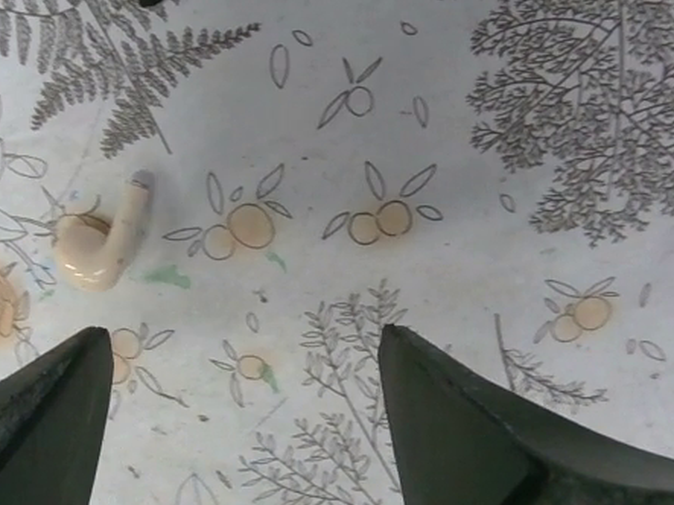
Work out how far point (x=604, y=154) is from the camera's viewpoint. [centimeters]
17.0 centimeters
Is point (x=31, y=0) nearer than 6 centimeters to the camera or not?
no
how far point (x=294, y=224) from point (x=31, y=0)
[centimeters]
8.3 centimeters
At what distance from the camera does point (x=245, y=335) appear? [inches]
7.2 inches
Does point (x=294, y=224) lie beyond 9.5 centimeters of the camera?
yes
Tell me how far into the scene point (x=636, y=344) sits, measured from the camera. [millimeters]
192 millimeters
